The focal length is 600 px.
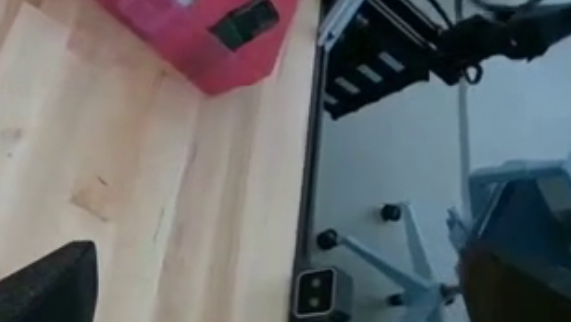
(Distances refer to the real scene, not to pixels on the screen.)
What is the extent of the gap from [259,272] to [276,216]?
6.2cm

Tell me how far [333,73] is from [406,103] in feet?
5.601

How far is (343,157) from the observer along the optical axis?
213.0 centimetres

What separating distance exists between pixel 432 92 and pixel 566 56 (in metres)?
1.963

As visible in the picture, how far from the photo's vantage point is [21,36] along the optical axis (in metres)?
0.449

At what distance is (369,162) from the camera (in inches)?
87.77

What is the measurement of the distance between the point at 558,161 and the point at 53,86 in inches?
51.11

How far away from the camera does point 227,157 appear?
56.8 cm

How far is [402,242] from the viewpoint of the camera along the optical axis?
221.6cm

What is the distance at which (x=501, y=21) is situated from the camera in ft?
2.716

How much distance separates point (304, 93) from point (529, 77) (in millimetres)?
3298

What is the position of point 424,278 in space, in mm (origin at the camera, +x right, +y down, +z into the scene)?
(446, 381, 2011)

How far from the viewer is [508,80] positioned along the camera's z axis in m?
3.406

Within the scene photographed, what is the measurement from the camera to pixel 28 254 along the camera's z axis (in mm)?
402

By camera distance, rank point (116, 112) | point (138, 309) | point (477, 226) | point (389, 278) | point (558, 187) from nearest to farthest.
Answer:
point (138, 309), point (116, 112), point (477, 226), point (558, 187), point (389, 278)

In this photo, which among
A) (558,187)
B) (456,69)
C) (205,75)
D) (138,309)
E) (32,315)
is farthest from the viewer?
(558,187)

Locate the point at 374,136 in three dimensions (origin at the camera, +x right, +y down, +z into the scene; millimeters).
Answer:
(328, -91, 2314)

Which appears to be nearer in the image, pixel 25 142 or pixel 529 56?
pixel 25 142

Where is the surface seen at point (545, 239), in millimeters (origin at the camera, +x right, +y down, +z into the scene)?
(722, 219, 1760)

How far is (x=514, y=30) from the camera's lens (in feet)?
2.659

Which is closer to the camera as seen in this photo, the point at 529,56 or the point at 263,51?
the point at 263,51

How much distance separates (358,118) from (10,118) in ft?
6.287

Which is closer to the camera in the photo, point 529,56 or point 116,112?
point 116,112
